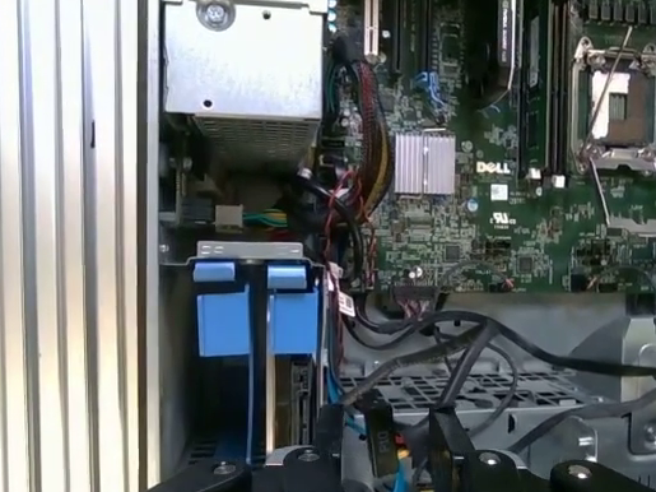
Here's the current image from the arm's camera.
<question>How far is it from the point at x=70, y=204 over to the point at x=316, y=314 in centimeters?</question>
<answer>23.0 cm</answer>
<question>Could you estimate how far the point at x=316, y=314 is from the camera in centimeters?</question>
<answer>21.8 cm</answer>
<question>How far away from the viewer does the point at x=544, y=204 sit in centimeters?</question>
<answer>37.5 cm</answer>
